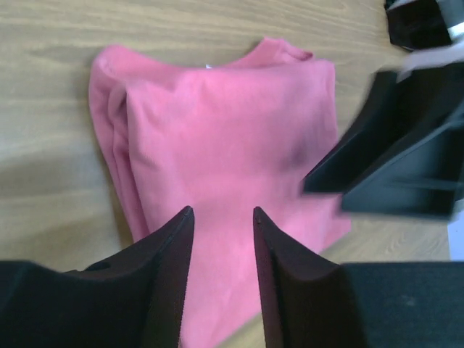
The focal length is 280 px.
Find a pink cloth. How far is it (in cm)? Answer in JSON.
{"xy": [225, 141], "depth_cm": 22.3}
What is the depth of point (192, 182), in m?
0.203
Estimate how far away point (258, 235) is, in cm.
11.3
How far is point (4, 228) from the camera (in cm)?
15.8
